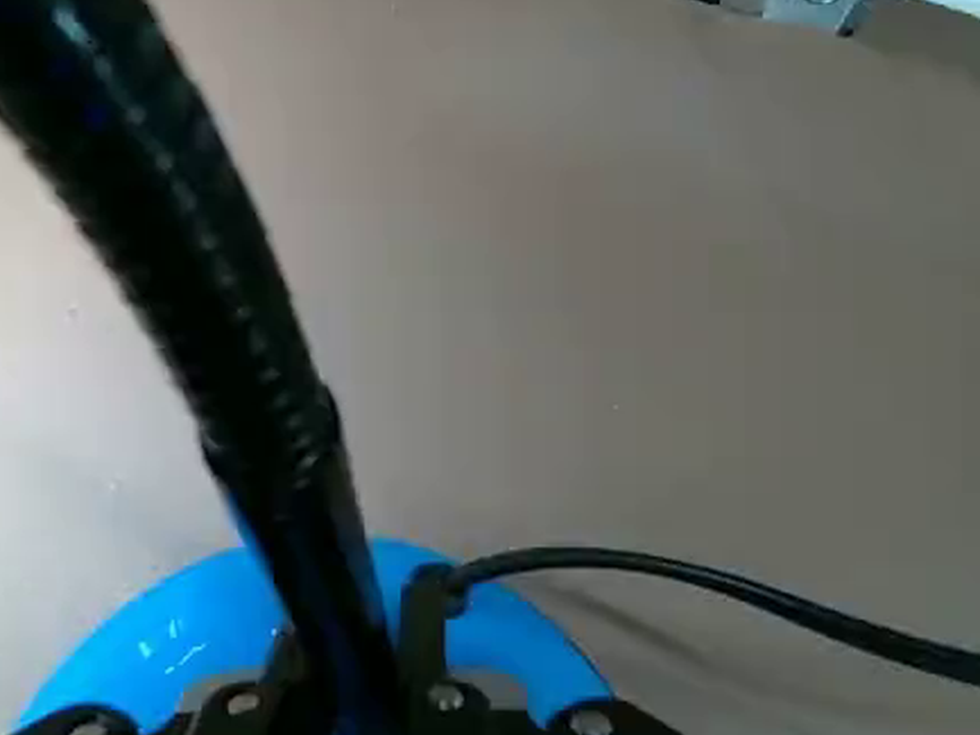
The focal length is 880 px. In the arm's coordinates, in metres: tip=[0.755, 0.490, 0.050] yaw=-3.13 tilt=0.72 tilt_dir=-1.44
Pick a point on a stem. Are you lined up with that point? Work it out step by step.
Stem: pixel (105, 177)
Spot straight below the gripper: (373, 622)
Error right in the image ≈ 0.003 m
Error up in the image ≈ -0.005 m, ignoring height (the point only appears above the landing spot because of the viewpoint)
Image right, in the arm's axes = (cos(yaw), sin(yaw)) = (cos(-3.13), sin(-3.13)) = (-1.000, -0.012)
Image up, in the arm's axes = (-sin(yaw), cos(yaw)) = (0.012, -1.000)
Move = error right × image right + error up × image up = 0.003 × (-1.000, -0.012) + (-0.005) × (0.012, -1.000) = (-0.003, 0.005) m
Target = tip + move = (0.755, 0.490) + (-0.003, 0.005) = (0.752, 0.495) m
Length of the move = √((-0.003)² + 0.005²) = 0.006 m
Lined up (within 0.02 m)? 0.006 < 0.02, so yes
